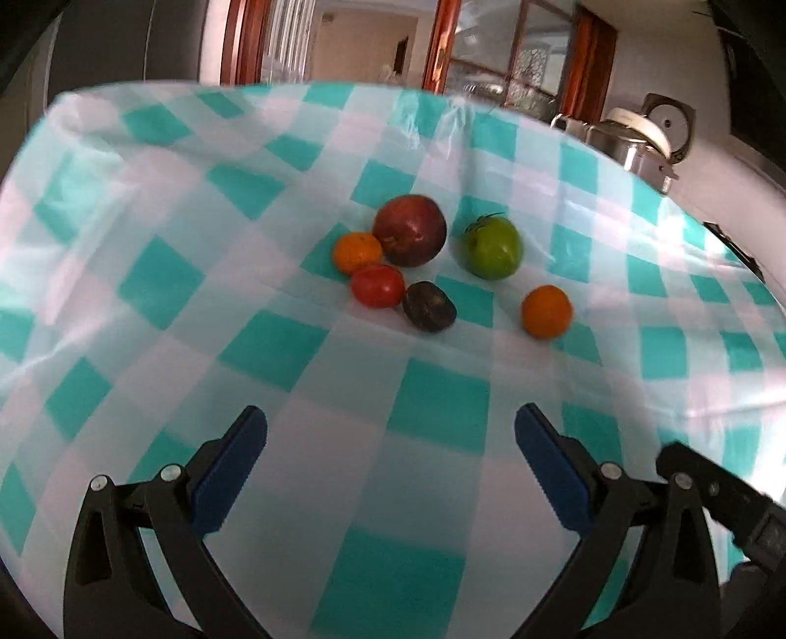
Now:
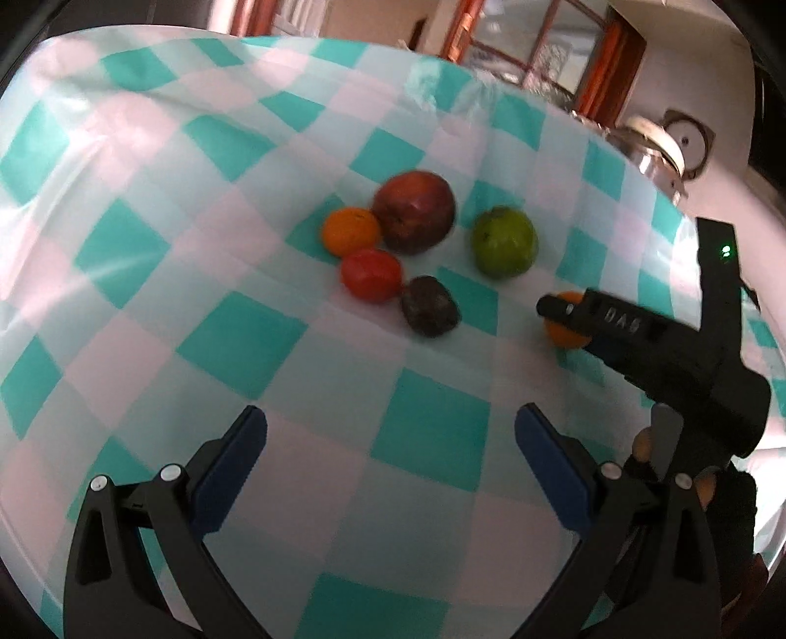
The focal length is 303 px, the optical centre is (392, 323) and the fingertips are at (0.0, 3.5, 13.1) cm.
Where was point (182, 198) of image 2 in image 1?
[211, 234]
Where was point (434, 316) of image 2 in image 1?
[434, 315]
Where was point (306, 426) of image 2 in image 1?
[330, 410]
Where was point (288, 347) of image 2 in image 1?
[313, 350]
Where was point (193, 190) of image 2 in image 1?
[219, 228]
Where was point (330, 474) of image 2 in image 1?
[352, 448]
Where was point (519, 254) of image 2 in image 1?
[506, 258]
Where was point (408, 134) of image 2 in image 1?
[398, 162]
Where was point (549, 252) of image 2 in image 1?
[536, 250]
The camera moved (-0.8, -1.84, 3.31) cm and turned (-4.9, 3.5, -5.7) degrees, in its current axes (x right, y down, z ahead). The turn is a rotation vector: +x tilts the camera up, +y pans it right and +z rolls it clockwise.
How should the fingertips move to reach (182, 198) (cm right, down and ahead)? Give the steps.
In image 1: (211, 234)
Lens distortion: too large to triangulate
Depth by eye ≈ 15.2 cm
Right of the camera ≈ -13.9 cm
Down from the camera ≈ -8.3 cm
Offset = (right, down, depth) − fingertips = (-13.9, -8.3, 15.2) − (0.0, 3.5, 13.1) = (-13.9, -11.8, 2.1) cm
Between the fingers? no
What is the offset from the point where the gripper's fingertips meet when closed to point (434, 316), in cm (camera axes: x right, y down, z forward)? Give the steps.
In image 1: (434, 315)
Lens distortion: small
With the camera's turn undone = (434, 315) rotated by (4.9, -3.5, 5.7) degrees = (417, 292)
Disparity in y = 292 − 316 = -24 px
Pixels from centre = 292 − 323 = -31 px
Depth = (focal length × move down − pixels from centre × move ahead) ÷ disparity = (303 × (-1.84) − (-31) × 3.31) ÷ (-24) = (-557.52 − (-102.61)) ÷ (-24) = -454.91 ÷ (-24) = 19.0 cm
Right of the camera = (x − centre x) × depth ÷ focal length = (434 − 392) × 19.0 ÷ 303 = 2.6 cm
Down from the camera = (y − centre y) × depth ÷ focal length = (316 − 323) × 19.0 ÷ 303 = -0.4 cm
Offset = (right, down, depth) − fingertips = (2.6, -0.4, 19.0) − (0.0, 3.5, 13.1) = (2.6, -3.9, 5.9) cm
Between the fingers? no
